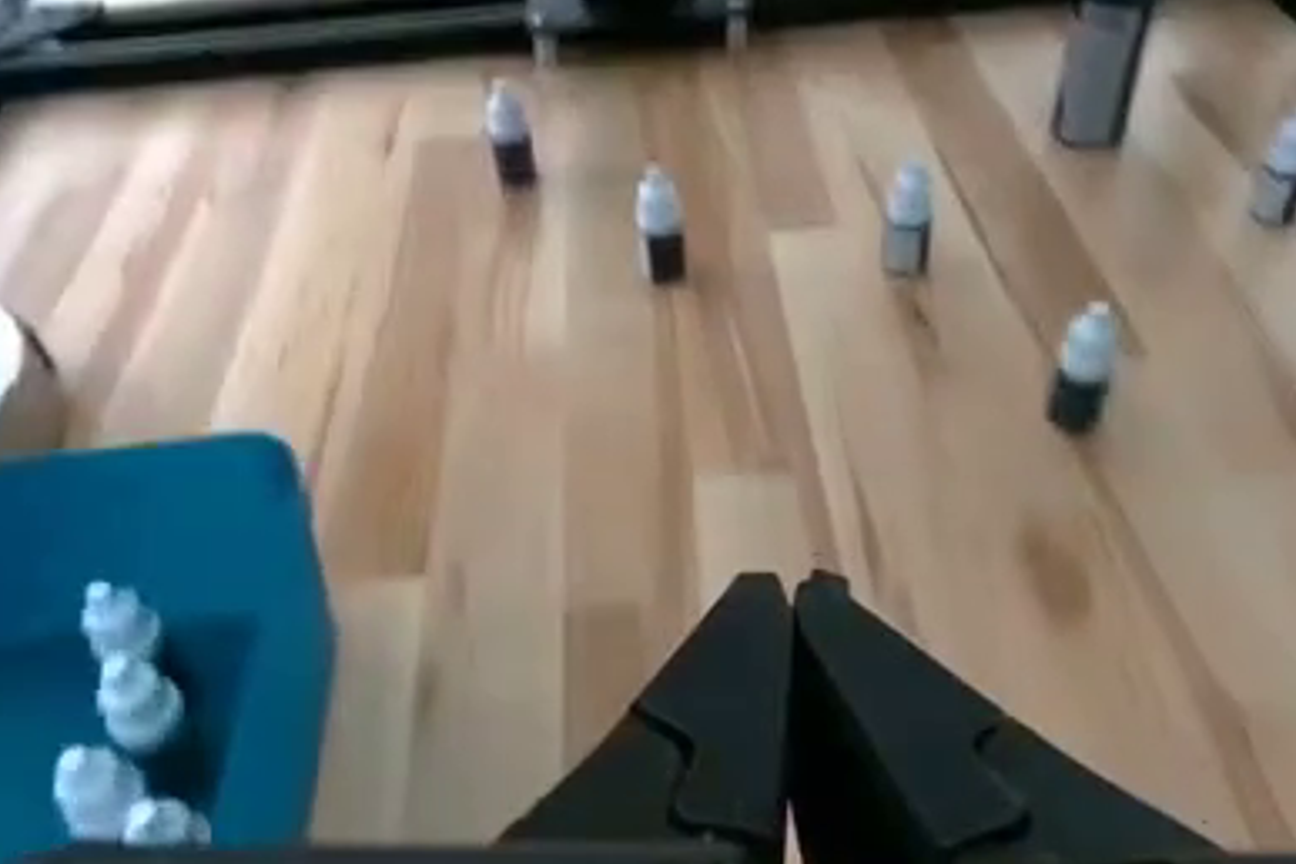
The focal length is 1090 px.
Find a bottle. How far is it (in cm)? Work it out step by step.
Position in the image: (1090, 333)
Edge pixels: (1072, 430), (1097, 301)
Apparent span = sqrt((1097 - 1072)**2 + (430 - 301)**2) = 131 px
Real span ~ 4.8 cm
Distance from the camera = focal length * real span / apparent span = 1090 * 4.8 / 131 = 39.9 cm
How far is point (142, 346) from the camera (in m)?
0.497
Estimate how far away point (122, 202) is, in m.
0.592
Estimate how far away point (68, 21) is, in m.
0.740
